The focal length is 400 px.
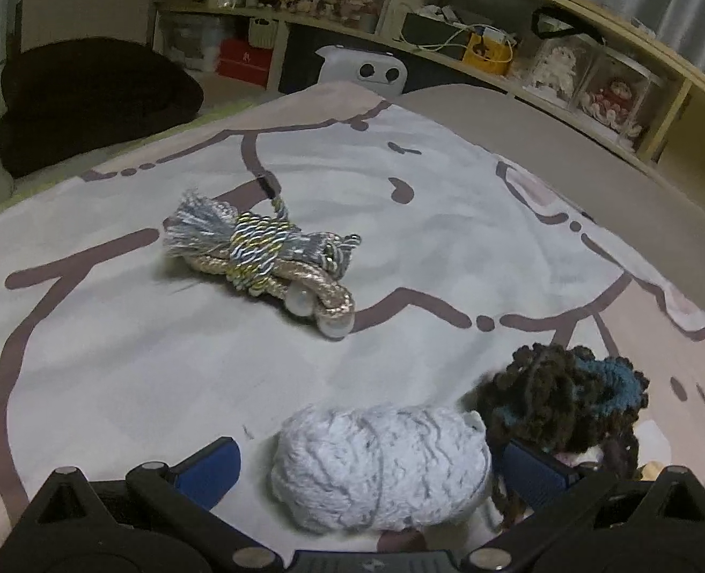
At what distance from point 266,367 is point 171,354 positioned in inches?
1.67

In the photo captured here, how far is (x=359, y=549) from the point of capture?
123 mm

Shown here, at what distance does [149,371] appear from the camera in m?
0.15

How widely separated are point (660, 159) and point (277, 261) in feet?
3.85

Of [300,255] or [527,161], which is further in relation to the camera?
[527,161]

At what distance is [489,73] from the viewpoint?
0.85 m

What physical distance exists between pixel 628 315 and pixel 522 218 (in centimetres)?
12.8

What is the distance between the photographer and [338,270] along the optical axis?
0.19 meters

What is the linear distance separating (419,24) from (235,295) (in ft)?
3.33

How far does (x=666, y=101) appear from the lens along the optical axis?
0.61 m

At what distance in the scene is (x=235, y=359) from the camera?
0.545 ft

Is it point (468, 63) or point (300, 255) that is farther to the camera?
point (468, 63)

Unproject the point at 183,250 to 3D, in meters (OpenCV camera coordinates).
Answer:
(-0.080, -0.019, 0.178)

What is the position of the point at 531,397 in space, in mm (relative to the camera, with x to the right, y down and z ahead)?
(69, 41, 139)

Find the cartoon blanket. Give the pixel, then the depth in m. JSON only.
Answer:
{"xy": [104, 332], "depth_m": 0.152}

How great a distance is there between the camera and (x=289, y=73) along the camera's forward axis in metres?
1.11

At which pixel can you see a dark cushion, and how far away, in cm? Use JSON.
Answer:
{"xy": [88, 96], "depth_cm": 63.5}

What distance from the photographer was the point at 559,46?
74.5 cm

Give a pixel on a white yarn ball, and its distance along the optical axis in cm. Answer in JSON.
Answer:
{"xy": [381, 474], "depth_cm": 11.4}

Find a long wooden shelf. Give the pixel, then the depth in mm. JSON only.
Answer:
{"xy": [560, 58], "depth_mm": 762}

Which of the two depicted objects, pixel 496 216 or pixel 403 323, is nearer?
pixel 403 323
